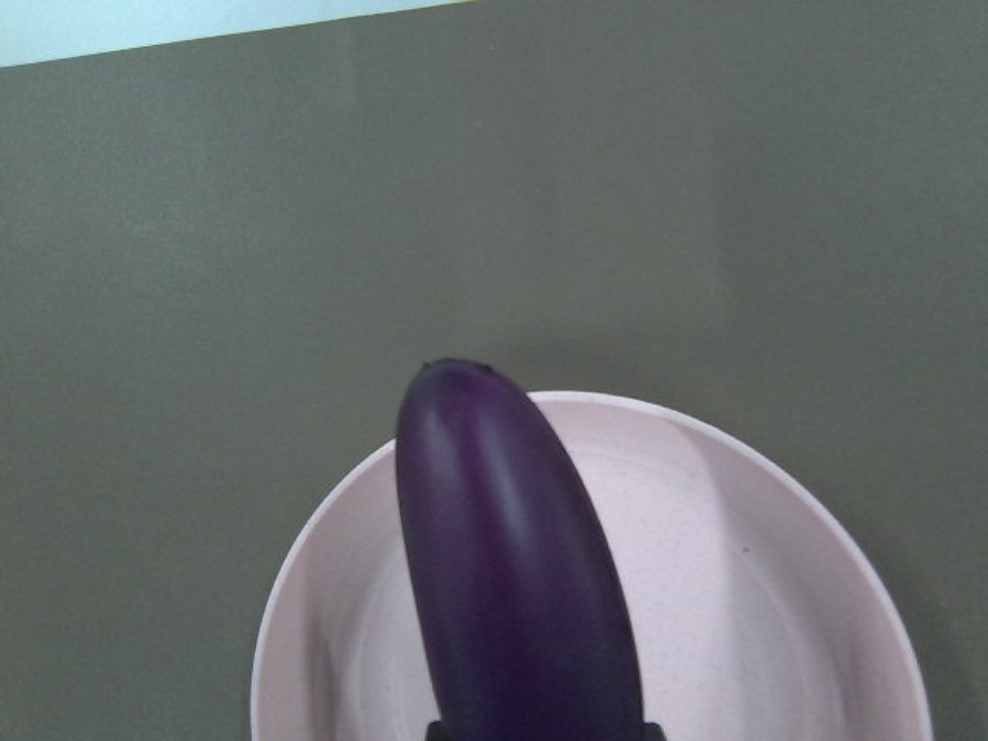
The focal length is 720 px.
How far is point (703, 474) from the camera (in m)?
0.232
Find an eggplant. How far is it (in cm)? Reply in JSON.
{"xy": [519, 601], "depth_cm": 12.7}
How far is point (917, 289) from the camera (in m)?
0.235
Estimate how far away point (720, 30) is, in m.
0.249
